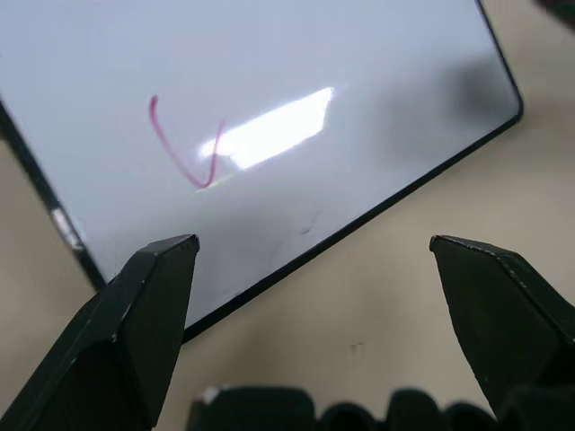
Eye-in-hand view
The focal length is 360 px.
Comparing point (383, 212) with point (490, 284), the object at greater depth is point (383, 212).
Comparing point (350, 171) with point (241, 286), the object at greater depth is point (350, 171).
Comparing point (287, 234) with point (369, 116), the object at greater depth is point (369, 116).
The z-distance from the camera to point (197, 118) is 6.0 inches.
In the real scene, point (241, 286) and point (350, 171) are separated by 3.1 inches, point to point.
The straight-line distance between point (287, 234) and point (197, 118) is 2.5 inches.
